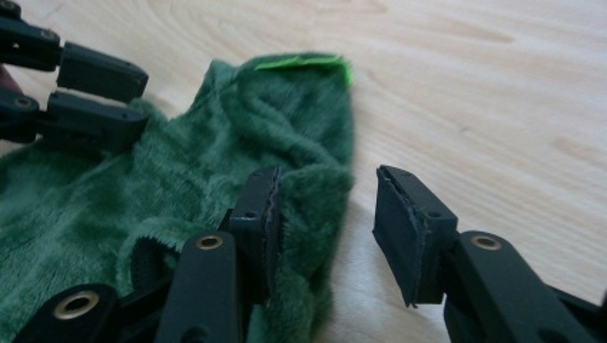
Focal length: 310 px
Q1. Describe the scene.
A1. A soft, dark green cloth lies bunched up on a light wood-grain surface, with a bright green strip along part of its edge. Black gripper fingers reach in from the bottom, with one of them against the cloth. Another pair of black gripper fingers is at the upper left, also at the cloth.

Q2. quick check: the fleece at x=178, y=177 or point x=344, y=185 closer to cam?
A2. point x=344, y=185

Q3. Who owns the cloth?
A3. The photo can't tell me that.

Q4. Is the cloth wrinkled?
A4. Yes, it's bunched and folded.

